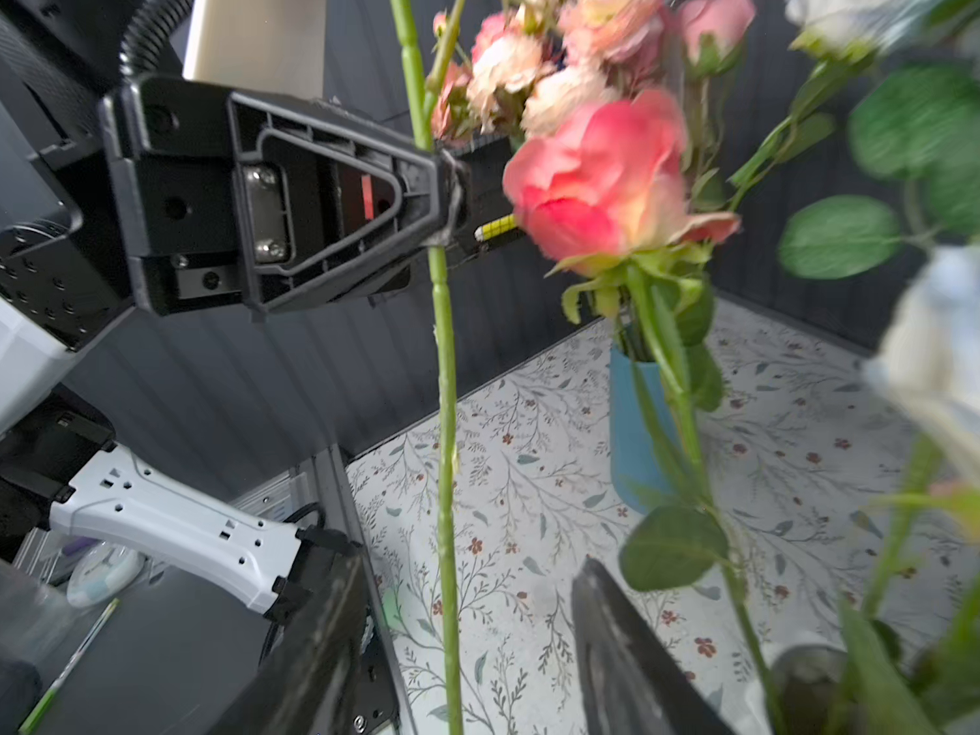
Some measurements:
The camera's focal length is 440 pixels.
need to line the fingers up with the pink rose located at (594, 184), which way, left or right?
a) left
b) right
b) right

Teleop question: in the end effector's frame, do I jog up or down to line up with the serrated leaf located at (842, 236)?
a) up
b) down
a) up

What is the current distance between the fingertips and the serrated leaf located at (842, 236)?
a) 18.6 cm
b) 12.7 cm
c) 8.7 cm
a) 18.6 cm

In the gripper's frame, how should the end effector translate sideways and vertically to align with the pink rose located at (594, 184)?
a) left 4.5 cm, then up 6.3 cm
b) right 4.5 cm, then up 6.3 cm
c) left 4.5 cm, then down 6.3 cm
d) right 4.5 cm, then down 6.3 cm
b) right 4.5 cm, then up 6.3 cm

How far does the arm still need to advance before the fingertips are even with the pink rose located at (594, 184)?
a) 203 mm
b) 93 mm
b) 93 mm

